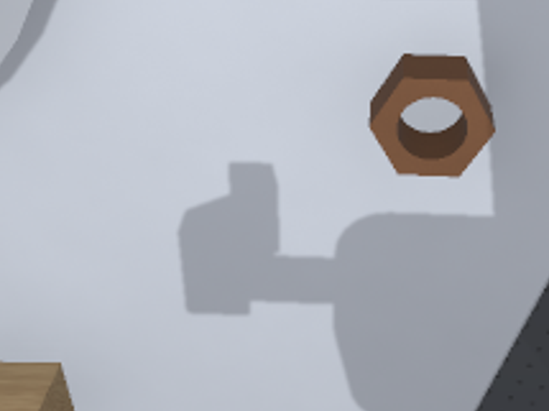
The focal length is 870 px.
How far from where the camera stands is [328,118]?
0.891 feet

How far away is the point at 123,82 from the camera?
0.274 m

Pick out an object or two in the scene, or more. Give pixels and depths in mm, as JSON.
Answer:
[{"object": "nut", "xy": [437, 144], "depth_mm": 262}]

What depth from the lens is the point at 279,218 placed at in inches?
11.63

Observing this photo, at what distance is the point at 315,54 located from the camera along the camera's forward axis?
26.0cm
